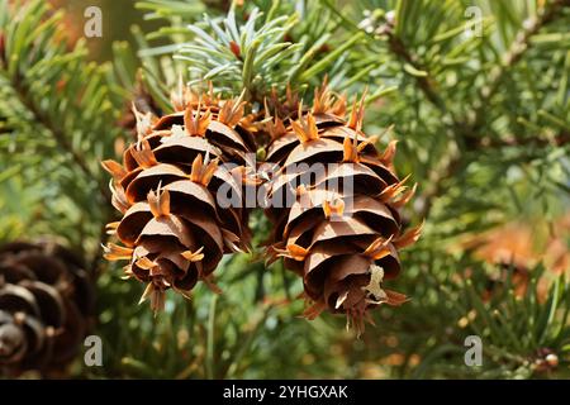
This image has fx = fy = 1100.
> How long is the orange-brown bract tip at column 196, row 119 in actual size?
0.4 in
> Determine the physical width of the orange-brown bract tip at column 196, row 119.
0.3 in
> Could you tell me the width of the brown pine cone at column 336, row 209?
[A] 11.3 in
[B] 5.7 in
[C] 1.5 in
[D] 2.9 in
[C]
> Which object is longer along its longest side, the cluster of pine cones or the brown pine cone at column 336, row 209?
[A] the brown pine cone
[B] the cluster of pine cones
[B]
